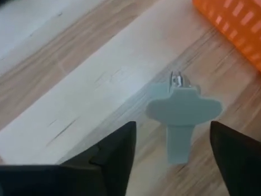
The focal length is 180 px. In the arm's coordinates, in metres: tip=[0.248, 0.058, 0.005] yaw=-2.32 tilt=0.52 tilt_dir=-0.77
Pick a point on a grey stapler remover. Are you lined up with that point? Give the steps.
Grey stapler remover: pixel (182, 113)
Spot straight below the gripper: (174, 128)
Gap right in the picture ≈ 0.002 m
Gap up in the picture ≈ 0.008 m
Picture right, in the arm's axes = (cos(yaw), sin(yaw)) = (cos(-2.32), sin(-2.32)) = (-0.681, -0.732)
Picture up, in the arm's axes = (-sin(yaw), cos(yaw)) = (0.732, -0.681)
Move = gap right * picture right + gap up * picture up = 0.002 * (-0.681, -0.732) + 0.008 * (0.732, -0.681) = (0.004, -0.007) m
New position = tip + move = (0.248, 0.058) + (0.004, -0.007) = (0.252, 0.051) m
Length of the move = sqrt(0.004^2 + (-0.007)^2) = 0.008 m
Lined up (within 0.02 m)? 0.008 < 0.02, so yes
